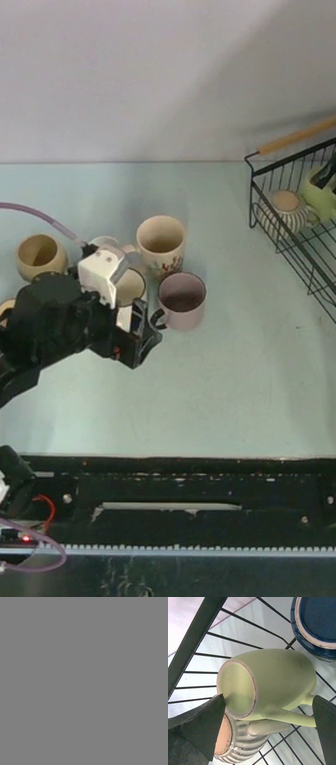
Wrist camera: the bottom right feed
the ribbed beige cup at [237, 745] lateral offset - 1.4 in to the left
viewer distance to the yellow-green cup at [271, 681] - 5.1 in
